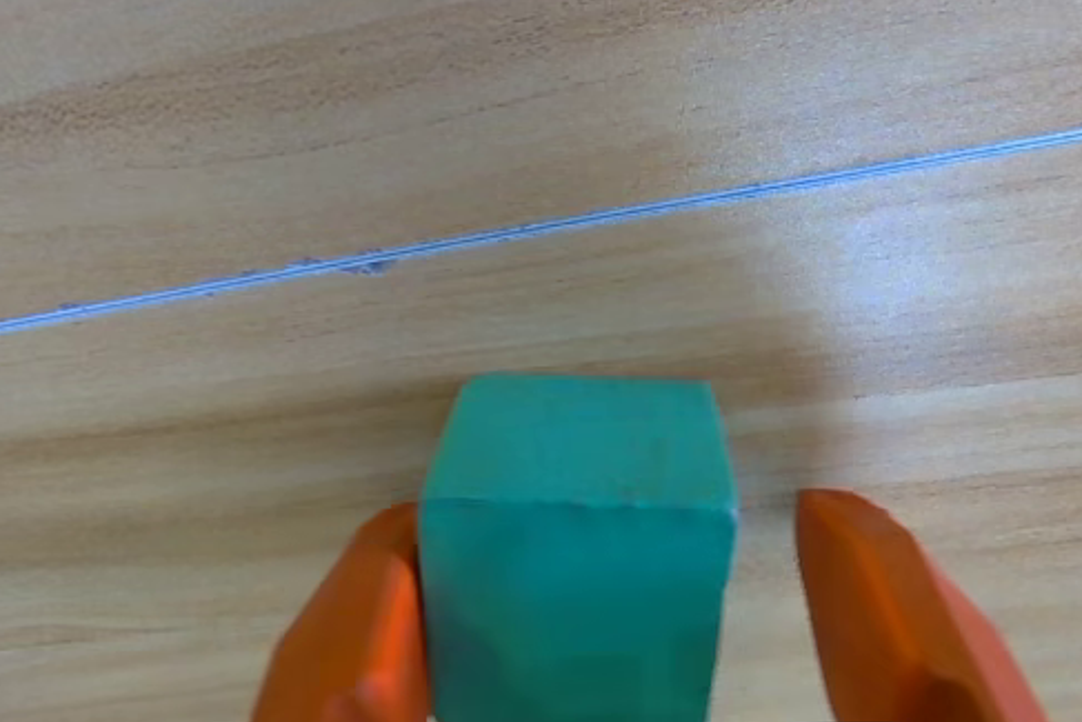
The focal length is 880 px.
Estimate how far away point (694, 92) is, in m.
0.12
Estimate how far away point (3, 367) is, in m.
0.15
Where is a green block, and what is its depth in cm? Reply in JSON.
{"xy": [580, 496], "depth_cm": 10.9}
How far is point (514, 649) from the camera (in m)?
0.12
